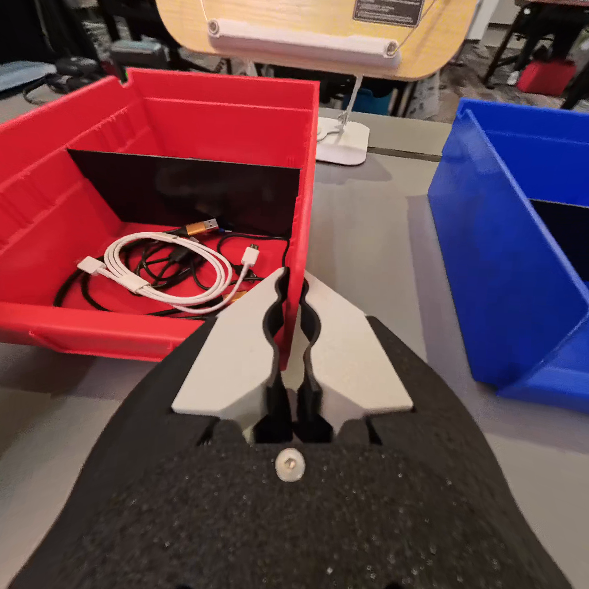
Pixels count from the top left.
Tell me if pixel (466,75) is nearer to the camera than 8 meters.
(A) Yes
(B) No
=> (A) Yes
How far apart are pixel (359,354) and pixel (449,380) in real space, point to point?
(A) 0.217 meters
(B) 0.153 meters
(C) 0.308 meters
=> (B) 0.153 meters
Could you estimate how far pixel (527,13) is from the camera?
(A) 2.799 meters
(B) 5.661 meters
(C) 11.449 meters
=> (A) 2.799 meters
